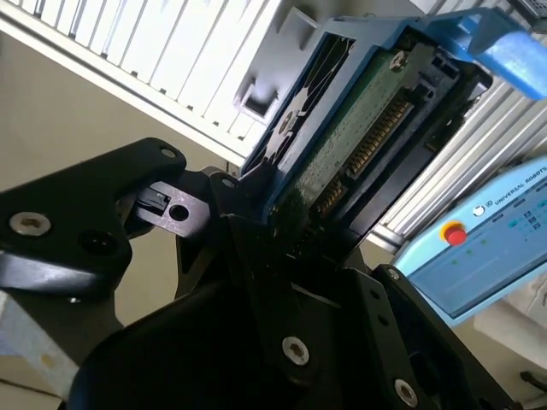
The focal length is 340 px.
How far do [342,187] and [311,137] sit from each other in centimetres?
2.8

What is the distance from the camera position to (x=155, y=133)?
1.31m

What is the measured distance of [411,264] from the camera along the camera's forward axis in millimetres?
554

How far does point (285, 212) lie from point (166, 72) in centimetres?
38.7

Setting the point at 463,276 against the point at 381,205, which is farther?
the point at 463,276

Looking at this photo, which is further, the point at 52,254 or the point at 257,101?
the point at 257,101

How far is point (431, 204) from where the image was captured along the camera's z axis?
0.54 metres

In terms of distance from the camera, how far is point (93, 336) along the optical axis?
0.06m

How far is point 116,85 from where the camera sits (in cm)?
44.5

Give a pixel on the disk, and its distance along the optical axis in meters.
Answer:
(359,129), 0.103 meters

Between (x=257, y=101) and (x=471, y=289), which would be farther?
(x=471, y=289)

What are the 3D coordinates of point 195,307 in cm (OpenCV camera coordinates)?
(-1.7, 2.3, 7.5)

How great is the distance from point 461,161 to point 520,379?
101.10 inches

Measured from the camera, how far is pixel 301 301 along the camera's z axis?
0.09 metres

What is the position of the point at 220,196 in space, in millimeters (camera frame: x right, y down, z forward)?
(-17, -2, 110)

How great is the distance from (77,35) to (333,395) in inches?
19.48

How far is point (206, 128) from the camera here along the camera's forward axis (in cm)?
47.4

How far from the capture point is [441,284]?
0.58m
